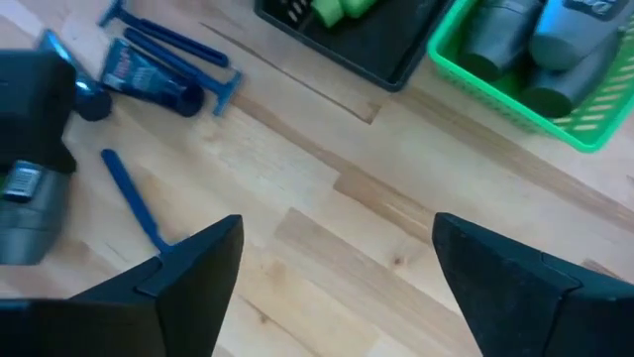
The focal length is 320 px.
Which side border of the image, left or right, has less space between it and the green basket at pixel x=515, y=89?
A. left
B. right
B

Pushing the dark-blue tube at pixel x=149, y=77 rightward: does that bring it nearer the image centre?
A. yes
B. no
A

